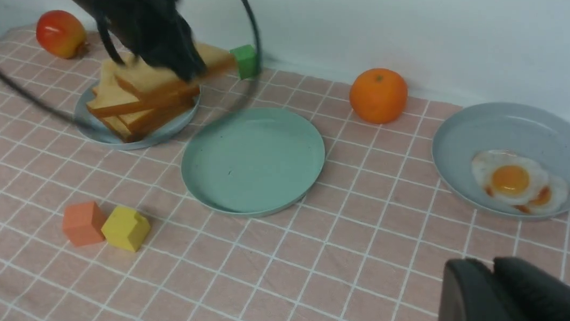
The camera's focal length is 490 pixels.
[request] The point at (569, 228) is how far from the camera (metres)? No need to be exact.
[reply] Approximately 0.53 m
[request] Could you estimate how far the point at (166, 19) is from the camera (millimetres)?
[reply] Approximately 434 mm
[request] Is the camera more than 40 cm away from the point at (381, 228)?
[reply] Yes
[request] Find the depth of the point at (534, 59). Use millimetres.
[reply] Approximately 598 mm
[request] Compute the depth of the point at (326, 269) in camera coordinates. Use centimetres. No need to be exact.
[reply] Approximately 53 cm
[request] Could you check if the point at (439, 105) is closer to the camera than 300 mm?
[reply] No
